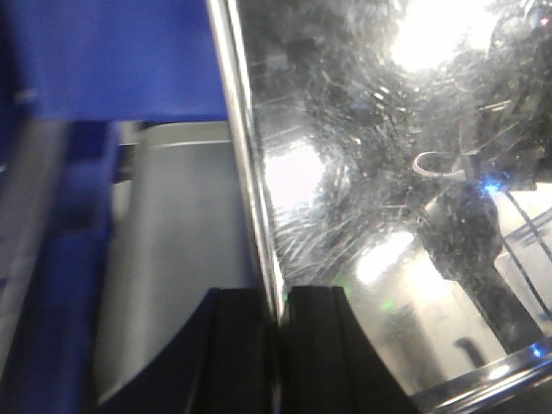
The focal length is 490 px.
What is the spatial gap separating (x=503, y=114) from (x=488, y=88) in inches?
0.51

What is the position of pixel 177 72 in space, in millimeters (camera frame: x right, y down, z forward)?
(-67, -91, 328)

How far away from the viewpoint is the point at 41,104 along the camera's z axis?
0.316m

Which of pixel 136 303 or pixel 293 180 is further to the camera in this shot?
pixel 136 303

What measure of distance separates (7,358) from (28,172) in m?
0.120

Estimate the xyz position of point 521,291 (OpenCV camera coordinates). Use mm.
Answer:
(103, 35, 212)

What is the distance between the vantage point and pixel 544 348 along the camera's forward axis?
222mm

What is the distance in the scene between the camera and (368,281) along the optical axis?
0.178m

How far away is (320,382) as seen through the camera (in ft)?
0.264

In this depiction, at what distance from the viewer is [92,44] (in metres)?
0.296

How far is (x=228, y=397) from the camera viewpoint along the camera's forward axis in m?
0.080

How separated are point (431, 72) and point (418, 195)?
4.2 centimetres

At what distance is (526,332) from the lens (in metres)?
0.218

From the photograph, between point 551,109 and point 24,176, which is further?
point 24,176

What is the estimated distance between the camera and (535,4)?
16.3 cm

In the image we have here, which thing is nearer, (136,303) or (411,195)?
(411,195)

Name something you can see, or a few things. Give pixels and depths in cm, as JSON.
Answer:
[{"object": "silver tray", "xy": [376, 160], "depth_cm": 16.6}]

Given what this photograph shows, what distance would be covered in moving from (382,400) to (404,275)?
113mm
